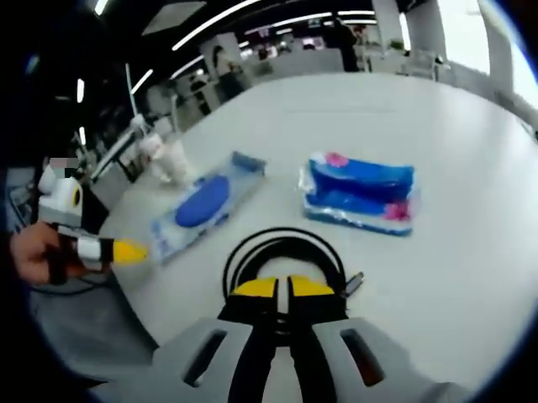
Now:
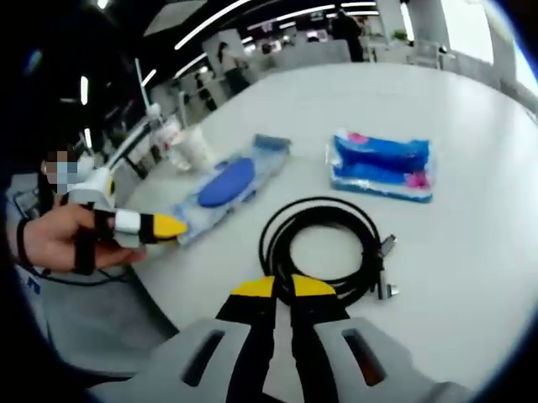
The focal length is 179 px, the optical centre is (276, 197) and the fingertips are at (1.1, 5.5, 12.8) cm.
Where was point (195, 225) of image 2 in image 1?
[171, 244]
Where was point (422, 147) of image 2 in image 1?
[405, 175]
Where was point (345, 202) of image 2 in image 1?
[312, 237]
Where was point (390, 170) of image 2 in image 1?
[368, 199]
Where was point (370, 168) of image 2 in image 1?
[346, 196]
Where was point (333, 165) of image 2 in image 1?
[305, 192]
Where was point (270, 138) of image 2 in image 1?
[247, 157]
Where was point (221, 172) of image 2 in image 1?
[198, 190]
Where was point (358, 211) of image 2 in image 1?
[325, 247]
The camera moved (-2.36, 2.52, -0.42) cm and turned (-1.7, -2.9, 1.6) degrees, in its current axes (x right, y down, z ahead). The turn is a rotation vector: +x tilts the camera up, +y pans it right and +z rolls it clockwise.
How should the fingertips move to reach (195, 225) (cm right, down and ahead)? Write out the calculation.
Same point in image 1: (171, 244)
Lens distortion: too large to triangulate
Estimated depth ≈ 22.2 cm
Right of the camera ≈ -10.8 cm
Down from the camera ≈ 3.8 cm
Offset = (right, down, depth) − fingertips = (-10.8, 3.8, 22.2) − (1.1, 5.5, 12.8) = (-11.9, -1.7, 9.4) cm
Would the fingertips close on that exact spot? no
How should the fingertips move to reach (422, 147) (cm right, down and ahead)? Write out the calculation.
Same point in image 1: (405, 175)
Lens distortion: too large to triangulate
Estimated depth ≈ 14.7 cm
Right of the camera ≈ 16.6 cm
Down from the camera ≈ -5.7 cm
Offset = (right, down, depth) − fingertips = (16.6, -5.7, 14.7) − (1.1, 5.5, 12.8) = (15.5, -11.2, 1.9) cm
Would the fingertips close on that exact spot? no
